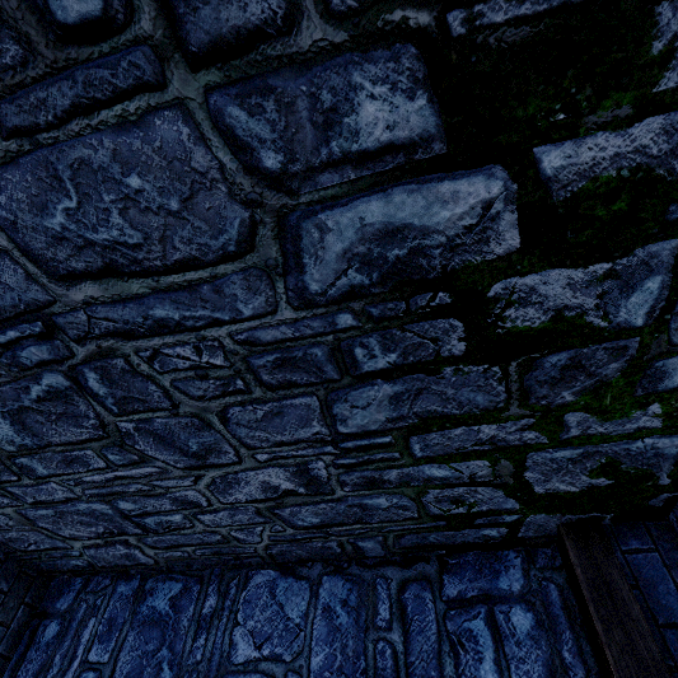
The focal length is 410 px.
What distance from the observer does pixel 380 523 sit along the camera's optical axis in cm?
281

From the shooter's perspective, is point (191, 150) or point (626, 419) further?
point (626, 419)

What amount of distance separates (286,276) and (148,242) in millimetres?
520

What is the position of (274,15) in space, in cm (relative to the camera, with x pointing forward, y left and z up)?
(104, 17, 83)

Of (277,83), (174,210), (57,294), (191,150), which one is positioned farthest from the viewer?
(57,294)

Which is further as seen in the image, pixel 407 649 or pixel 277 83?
pixel 407 649

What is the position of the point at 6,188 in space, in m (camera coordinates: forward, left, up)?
(1.36, 1.14, 0.51)

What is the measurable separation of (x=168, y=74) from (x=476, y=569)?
335 cm

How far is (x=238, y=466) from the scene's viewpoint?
7.94ft

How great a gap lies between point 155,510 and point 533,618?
2.62 metres

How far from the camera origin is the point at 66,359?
1.88 meters

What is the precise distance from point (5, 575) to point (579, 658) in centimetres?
445

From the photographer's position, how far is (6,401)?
2106mm

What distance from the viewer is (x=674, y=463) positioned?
2226mm

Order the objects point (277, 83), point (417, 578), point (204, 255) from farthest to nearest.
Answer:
point (417, 578) → point (204, 255) → point (277, 83)

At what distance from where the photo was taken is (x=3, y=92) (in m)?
1.17

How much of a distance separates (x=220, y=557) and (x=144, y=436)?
1.64m

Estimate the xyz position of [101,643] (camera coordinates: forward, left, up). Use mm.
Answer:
(3278, 1961, -2500)

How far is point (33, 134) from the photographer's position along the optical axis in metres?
1.24

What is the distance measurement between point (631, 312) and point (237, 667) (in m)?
3.34

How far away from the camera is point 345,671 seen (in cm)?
271

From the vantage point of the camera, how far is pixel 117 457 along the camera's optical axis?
2.41 metres

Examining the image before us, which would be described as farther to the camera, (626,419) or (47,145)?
(626,419)
